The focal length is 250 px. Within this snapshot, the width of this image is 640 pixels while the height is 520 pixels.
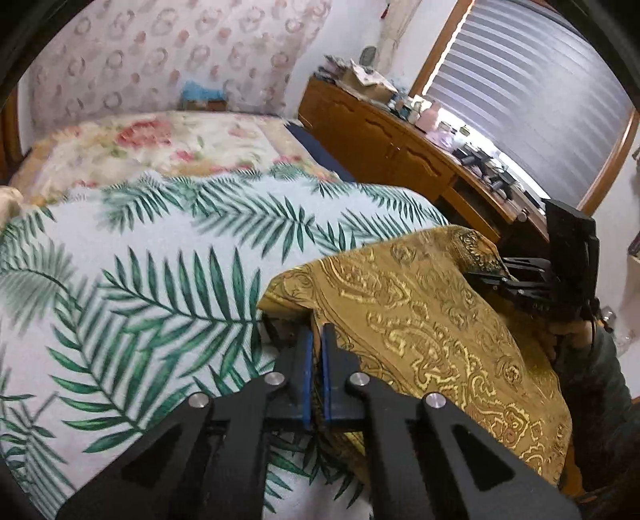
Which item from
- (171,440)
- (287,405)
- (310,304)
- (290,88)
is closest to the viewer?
(171,440)

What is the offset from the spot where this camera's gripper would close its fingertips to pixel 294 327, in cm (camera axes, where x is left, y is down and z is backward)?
(1.4, 0.2, -1.3)

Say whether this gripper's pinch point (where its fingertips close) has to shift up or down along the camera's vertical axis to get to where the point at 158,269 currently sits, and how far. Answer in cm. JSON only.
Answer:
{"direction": "up", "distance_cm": 3.2}

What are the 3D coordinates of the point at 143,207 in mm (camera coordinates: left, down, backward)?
(149, -50, -167)

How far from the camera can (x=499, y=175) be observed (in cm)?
96.4

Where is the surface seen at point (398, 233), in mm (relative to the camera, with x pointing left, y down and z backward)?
(-93, -37, -274)

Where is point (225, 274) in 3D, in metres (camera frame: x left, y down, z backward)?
(0.064, 0.006, -0.161)

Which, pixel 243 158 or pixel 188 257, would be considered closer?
pixel 188 257

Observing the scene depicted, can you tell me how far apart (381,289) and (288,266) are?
71mm

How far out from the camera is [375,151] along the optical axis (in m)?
1.395

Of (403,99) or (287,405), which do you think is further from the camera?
(403,99)

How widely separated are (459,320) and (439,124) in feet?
5.123

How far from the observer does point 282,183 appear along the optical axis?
25.8 centimetres

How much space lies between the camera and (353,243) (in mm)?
233

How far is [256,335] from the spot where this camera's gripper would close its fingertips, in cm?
3.9

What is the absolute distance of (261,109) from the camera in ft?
5.528

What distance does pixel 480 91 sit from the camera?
1.081 meters

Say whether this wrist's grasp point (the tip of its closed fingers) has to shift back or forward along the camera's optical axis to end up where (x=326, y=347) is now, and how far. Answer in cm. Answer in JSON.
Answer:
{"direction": "back", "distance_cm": 2.6}

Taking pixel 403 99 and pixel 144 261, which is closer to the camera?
pixel 144 261

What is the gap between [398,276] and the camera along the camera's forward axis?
0.182 metres

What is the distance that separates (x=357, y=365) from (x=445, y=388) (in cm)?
8.2

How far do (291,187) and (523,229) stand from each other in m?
0.691

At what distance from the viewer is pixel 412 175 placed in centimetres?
124.0

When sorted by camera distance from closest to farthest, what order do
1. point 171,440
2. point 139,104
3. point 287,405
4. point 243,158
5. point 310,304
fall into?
point 171,440 → point 287,405 → point 310,304 → point 243,158 → point 139,104

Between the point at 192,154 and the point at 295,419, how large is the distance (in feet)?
2.926

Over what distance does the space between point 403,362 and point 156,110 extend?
2.026 m

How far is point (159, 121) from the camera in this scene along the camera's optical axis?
0.803 m
